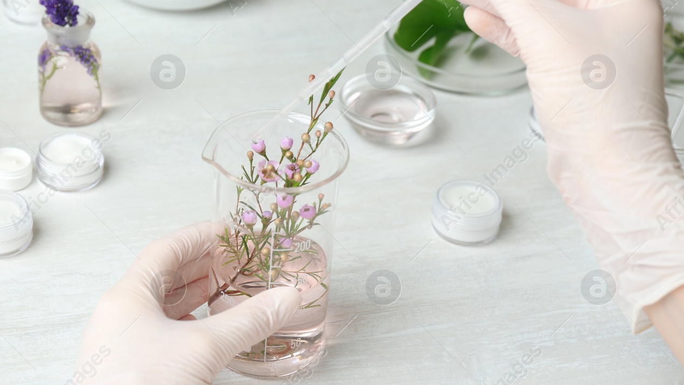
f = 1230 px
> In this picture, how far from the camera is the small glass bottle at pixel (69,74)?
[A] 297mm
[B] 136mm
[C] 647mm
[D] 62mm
C
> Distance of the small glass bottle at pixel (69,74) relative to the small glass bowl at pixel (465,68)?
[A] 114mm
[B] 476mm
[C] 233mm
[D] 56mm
C
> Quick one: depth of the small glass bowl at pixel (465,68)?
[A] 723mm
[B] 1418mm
A
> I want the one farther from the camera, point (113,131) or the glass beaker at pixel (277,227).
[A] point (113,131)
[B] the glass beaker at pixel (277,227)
A
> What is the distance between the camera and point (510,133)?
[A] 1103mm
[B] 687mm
B
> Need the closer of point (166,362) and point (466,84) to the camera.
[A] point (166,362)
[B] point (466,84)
A
